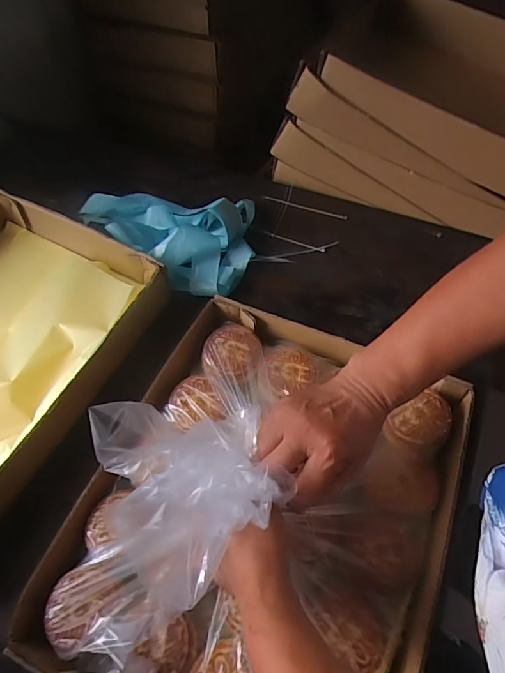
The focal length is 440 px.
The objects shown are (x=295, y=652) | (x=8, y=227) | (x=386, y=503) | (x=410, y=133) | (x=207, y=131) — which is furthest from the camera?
(x=207, y=131)

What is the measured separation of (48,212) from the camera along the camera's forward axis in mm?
702

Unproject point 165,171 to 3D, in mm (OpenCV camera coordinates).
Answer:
(-161, -306, 823)

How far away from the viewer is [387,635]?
0.397 m

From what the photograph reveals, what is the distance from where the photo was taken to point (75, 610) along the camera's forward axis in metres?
0.414

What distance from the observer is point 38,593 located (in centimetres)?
42.2

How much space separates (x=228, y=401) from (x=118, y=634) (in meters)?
0.238

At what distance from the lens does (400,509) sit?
1.454 feet

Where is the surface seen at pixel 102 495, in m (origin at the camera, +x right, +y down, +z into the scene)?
(-0.158, 0.168, 0.469)

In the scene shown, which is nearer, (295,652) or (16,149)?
(295,652)

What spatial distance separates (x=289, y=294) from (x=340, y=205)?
0.222 m

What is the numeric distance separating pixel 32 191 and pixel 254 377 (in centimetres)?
61.6

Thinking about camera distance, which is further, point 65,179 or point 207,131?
point 207,131

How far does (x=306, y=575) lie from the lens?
0.397 metres

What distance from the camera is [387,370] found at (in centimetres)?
39.0

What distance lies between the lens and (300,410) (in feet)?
1.251

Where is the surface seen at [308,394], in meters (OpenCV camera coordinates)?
(0.051, 0.052, 0.401)

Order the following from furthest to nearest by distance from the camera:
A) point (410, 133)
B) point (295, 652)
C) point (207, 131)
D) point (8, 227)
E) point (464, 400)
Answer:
point (207, 131), point (8, 227), point (410, 133), point (464, 400), point (295, 652)

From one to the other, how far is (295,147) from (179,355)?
1.435ft

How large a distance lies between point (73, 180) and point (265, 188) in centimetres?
36.5

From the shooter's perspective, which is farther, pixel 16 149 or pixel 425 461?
pixel 16 149

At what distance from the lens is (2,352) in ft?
2.139

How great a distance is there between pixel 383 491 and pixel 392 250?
40.1cm
